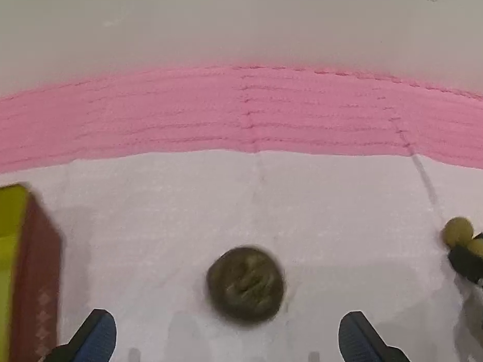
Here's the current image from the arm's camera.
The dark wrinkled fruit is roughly 41mm across.
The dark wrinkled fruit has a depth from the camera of 160mm.
